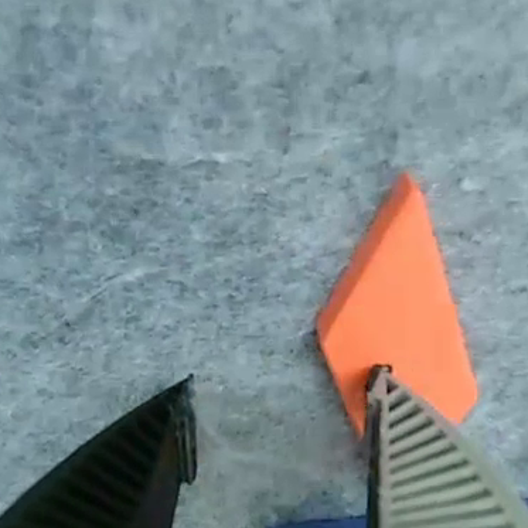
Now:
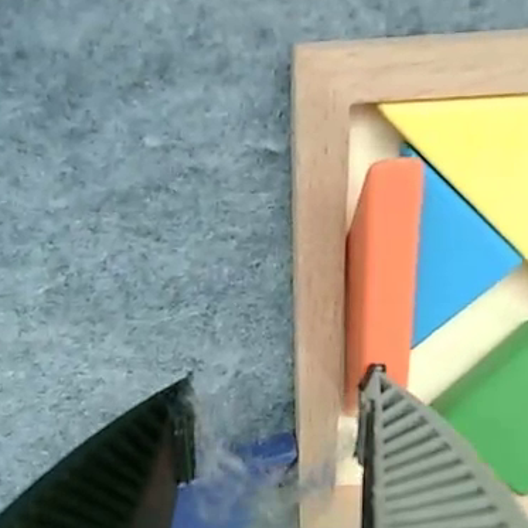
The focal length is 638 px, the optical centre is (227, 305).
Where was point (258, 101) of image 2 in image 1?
out of view
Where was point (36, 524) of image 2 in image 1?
on the gripper
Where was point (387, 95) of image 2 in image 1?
out of view
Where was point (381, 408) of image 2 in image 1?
on the gripper
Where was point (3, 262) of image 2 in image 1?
[258, 304]
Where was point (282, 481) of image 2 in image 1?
out of view
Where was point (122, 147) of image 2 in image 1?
[435, 191]
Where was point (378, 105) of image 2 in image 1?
out of view
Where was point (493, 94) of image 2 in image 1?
out of view
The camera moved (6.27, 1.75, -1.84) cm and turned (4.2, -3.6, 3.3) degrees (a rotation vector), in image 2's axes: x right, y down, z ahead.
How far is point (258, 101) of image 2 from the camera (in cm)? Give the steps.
In image 1: out of view, so can't triangulate
Depth ≈ 12.3 cm
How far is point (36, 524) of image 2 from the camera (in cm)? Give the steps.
In image 1: it moves with the camera, so can't triangulate
Depth ≈ 8.9 cm
